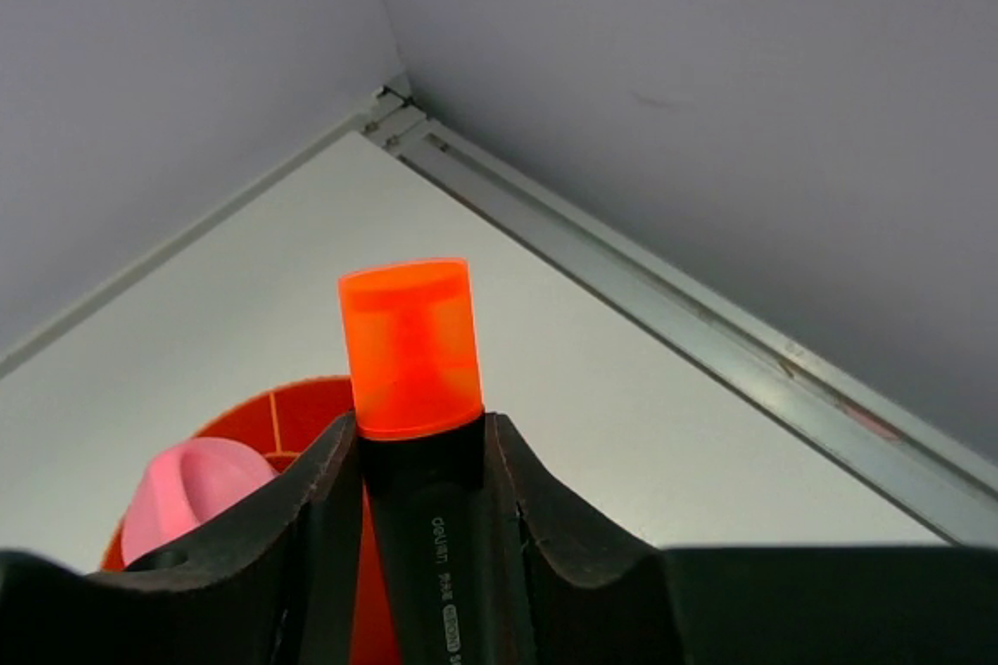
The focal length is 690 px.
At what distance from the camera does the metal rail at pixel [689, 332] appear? 346 mm.
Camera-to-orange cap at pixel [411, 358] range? 130 mm.
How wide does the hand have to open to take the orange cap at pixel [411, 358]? 25 mm.
